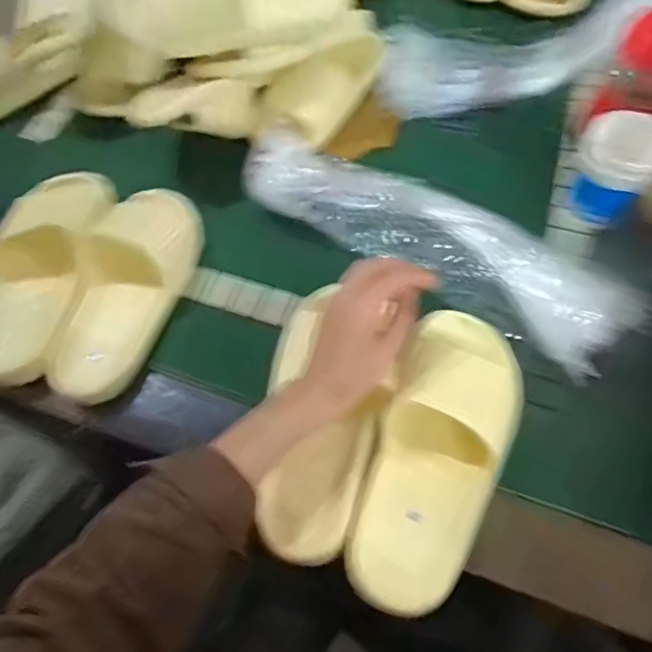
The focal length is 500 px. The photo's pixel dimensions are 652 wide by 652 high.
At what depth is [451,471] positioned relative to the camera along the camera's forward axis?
405mm

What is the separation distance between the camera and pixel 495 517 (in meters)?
0.424

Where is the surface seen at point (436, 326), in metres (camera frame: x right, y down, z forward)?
(0.102, 0.000, 0.462)

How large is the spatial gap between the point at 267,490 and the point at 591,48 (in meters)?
0.751

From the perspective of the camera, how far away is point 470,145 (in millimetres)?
624

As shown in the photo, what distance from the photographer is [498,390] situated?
0.438 meters

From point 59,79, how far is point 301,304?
525 mm

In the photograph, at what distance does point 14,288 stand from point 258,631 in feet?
1.379

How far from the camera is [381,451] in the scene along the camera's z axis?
16.22 inches

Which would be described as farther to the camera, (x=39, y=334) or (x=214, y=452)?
(x=39, y=334)

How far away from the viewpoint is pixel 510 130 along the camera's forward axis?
0.630 meters

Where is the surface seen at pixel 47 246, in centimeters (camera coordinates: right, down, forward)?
(-29.2, -8.4, 51.3)

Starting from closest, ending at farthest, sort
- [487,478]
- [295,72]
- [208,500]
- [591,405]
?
[208,500], [487,478], [591,405], [295,72]

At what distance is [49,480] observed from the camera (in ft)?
1.648

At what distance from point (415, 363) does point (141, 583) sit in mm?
266

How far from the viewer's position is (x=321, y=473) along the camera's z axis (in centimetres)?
40.8

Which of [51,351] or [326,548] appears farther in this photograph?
[51,351]

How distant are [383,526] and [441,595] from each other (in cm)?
6.3

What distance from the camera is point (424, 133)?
0.610m

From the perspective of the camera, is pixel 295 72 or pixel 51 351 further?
pixel 295 72

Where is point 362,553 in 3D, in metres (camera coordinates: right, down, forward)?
(0.028, 0.177, 0.388)

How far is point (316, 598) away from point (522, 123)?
1.960ft

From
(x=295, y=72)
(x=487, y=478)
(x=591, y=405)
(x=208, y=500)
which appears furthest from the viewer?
(x=295, y=72)
